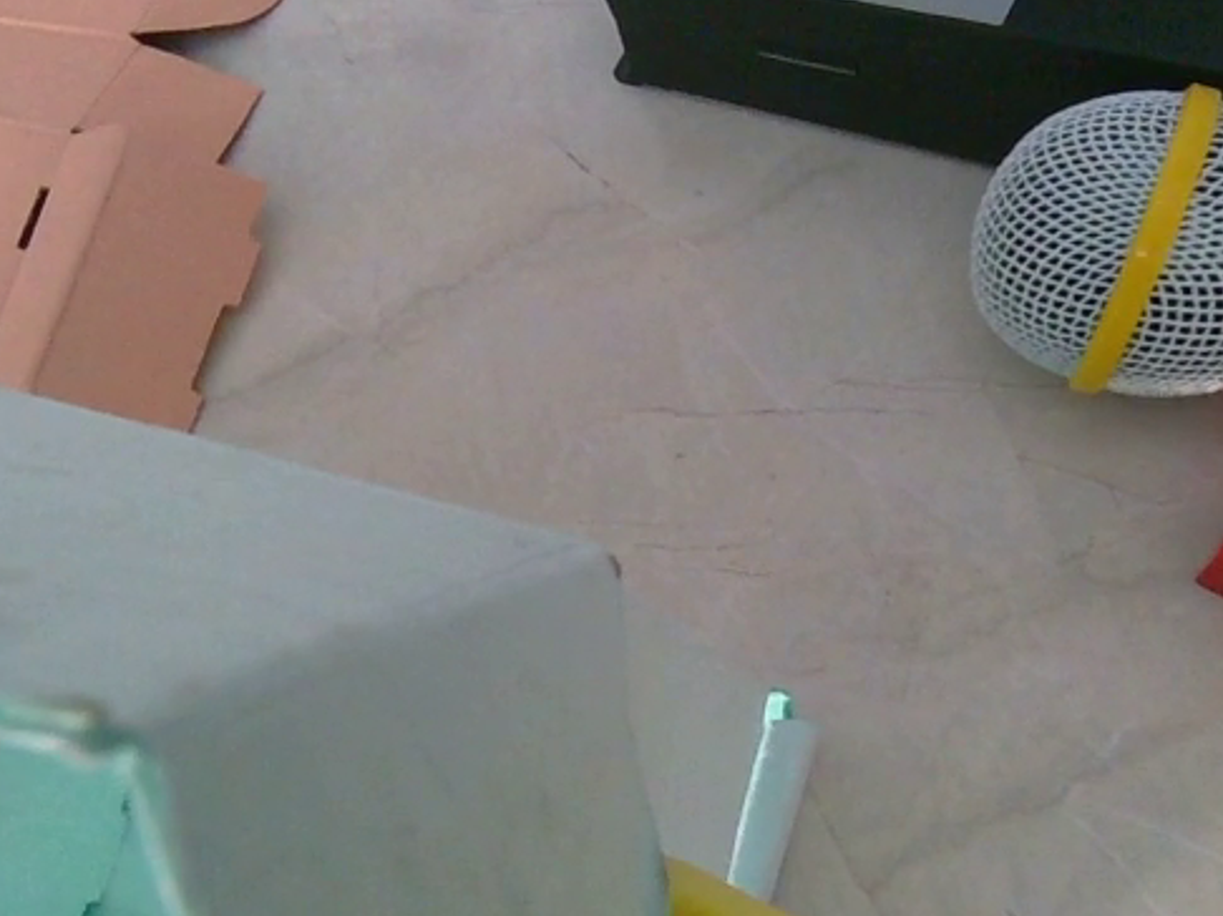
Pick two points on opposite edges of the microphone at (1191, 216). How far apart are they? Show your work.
Actual span ≈ 4.9 cm
Edges: (1189, 394), (1193, 87)
Span in the image = sqrt((1193 - 1189)^2 + (394 - 87)^2) = 307 px
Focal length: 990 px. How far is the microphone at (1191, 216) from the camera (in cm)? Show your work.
Depth = focal length * actual span / span in the image = 990 * 4.9 / 307 = 15.8 cm
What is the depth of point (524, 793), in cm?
6.1
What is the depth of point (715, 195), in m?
0.237
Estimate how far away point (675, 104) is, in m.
0.249
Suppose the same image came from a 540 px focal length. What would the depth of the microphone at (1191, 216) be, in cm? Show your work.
Depth = focal length * actual span / span in the image = 540 * 4.9 / 307 = 8.6 cm
